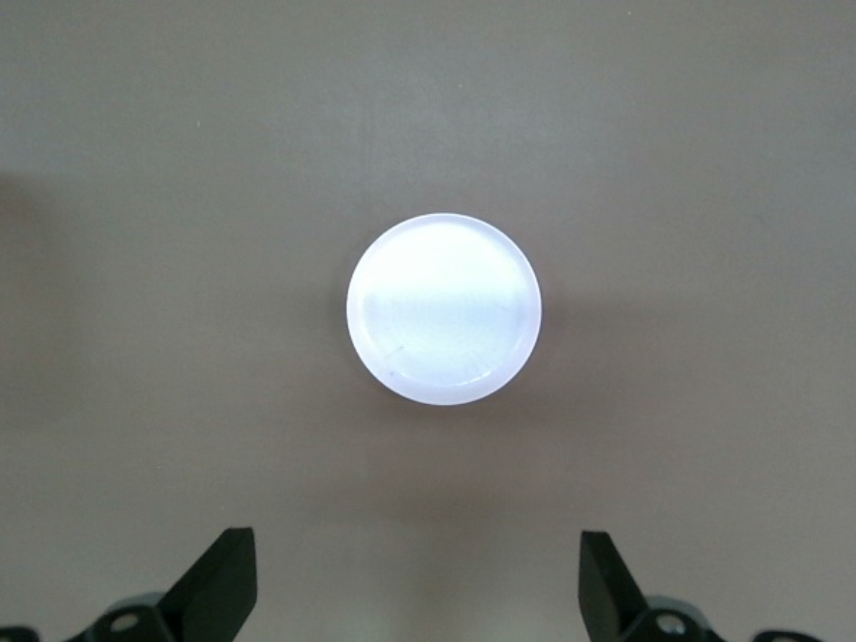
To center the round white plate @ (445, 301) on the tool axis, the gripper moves 1 mm to the right and 57 mm up.
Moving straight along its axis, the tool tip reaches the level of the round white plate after 375 mm.
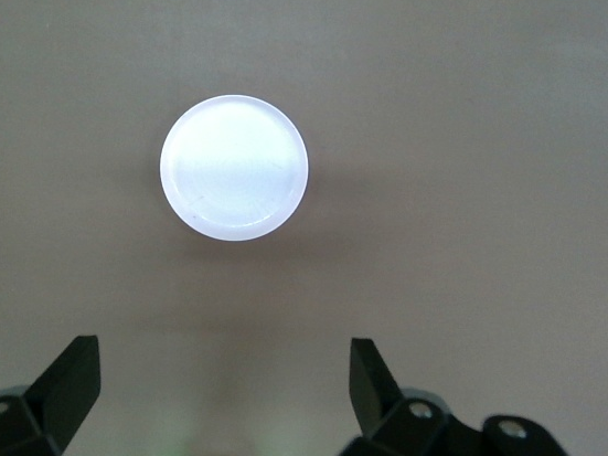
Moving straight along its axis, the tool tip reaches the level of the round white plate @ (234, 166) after 386 mm.
